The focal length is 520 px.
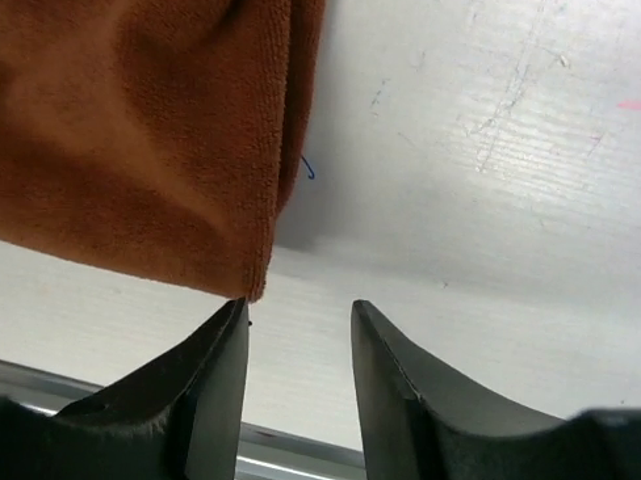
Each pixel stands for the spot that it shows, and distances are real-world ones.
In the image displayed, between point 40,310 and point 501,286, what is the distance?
0.636ft

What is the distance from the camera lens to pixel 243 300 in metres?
0.146

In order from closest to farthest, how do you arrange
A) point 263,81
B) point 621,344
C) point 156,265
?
point 263,81
point 156,265
point 621,344

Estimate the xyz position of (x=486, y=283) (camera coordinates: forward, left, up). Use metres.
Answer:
(0.188, -0.060, -0.016)

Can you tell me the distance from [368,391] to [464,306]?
0.299ft

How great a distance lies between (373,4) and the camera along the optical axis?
151 millimetres

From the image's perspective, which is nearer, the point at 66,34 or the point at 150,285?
the point at 66,34

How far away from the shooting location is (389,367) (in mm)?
93

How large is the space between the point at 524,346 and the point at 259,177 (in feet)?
0.399

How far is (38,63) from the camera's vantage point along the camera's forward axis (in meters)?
0.160

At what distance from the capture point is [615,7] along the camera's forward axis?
0.473 feet

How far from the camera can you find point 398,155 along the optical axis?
0.171 m

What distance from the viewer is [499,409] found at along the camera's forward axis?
7.3 centimetres

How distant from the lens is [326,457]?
24.3cm

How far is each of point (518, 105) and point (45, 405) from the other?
249 millimetres

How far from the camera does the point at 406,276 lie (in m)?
0.191

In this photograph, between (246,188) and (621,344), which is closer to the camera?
(246,188)

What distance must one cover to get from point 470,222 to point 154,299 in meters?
0.129

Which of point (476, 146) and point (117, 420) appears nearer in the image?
point (117, 420)

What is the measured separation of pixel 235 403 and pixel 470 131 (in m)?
0.108

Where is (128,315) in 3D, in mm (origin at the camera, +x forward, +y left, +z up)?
(218, 83, -32)

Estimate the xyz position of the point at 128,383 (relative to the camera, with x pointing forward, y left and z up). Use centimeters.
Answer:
(8.5, 3.2, -2.4)

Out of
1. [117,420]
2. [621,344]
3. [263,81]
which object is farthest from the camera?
[621,344]
